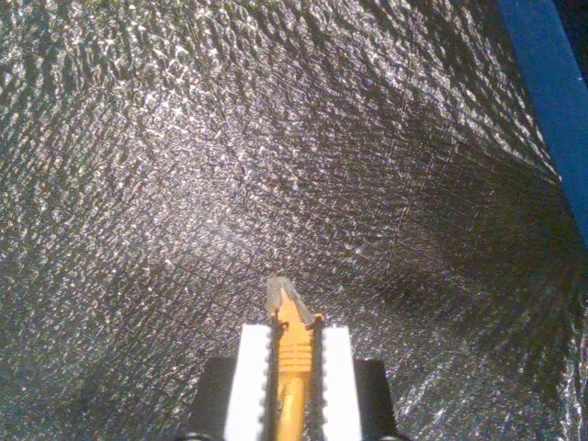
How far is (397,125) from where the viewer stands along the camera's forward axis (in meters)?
0.362

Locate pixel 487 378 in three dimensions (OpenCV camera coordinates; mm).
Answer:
(109, 94, 331)

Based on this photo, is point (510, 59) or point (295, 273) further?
point (510, 59)

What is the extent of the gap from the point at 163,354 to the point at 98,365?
34 mm

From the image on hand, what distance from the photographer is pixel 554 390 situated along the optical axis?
33.4cm

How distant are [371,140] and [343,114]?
0.025m

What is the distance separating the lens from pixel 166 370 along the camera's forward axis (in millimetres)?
305

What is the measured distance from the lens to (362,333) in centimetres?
32.6

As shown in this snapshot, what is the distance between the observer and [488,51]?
0.382 metres

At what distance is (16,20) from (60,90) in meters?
0.052

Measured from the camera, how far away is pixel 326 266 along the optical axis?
33.3 centimetres

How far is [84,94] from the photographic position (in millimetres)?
335

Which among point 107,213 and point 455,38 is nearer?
point 107,213

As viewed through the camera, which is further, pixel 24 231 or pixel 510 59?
pixel 510 59

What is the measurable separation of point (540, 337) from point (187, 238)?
22.0 cm

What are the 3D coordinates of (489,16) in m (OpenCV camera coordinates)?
(0.130, -0.139, 0.388)

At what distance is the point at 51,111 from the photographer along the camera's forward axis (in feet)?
1.082

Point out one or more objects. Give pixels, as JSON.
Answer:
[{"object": "yellow-orange cable", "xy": [292, 372]}]
